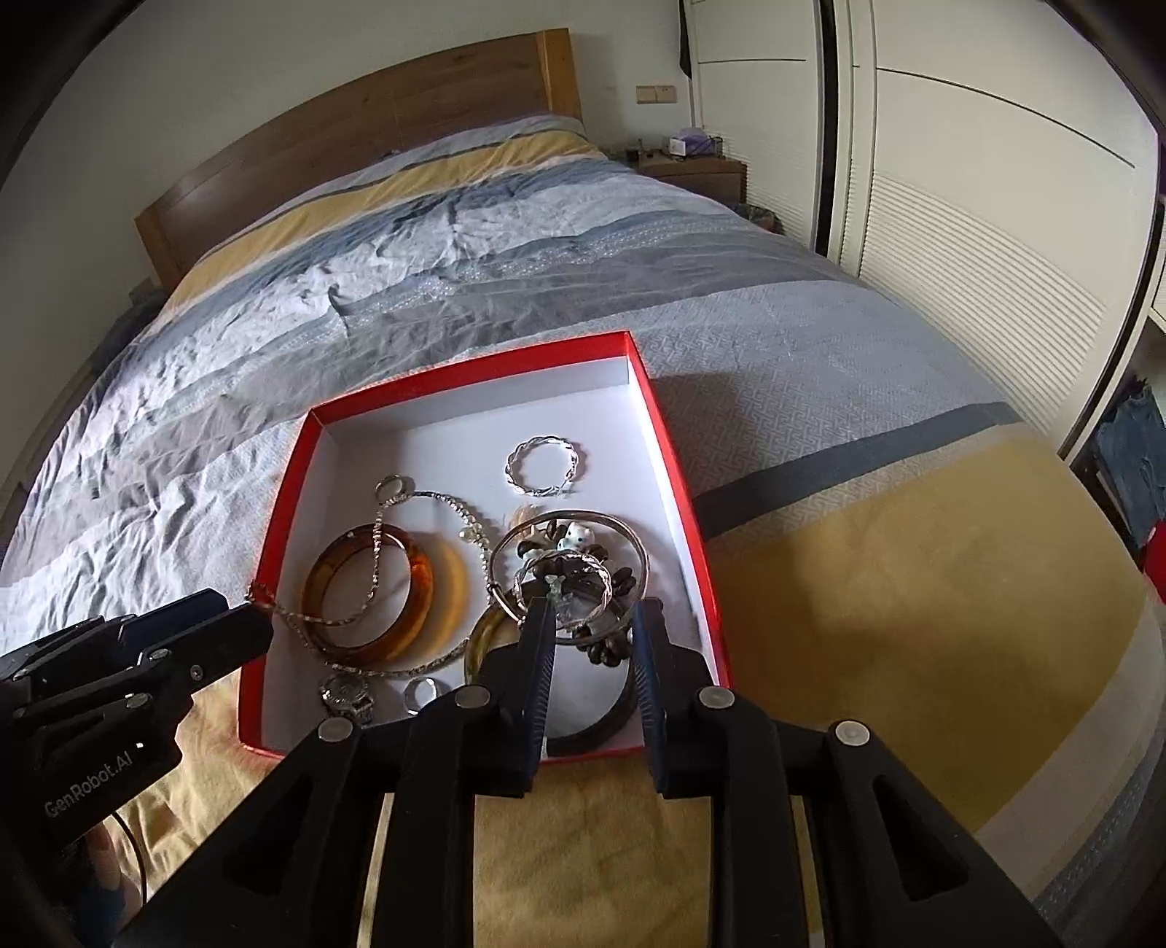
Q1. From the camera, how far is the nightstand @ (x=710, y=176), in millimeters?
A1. Roughly 1231 mm.

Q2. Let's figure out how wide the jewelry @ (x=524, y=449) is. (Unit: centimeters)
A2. Looks like 4.0 cm.

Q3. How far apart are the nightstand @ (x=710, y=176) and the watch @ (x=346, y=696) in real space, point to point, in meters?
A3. They're about 1.688 m apart.

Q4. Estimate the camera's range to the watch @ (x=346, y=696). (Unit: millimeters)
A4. About 166 mm from the camera.

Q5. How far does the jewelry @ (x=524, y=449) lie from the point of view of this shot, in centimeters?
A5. Maybe 24.3 cm.

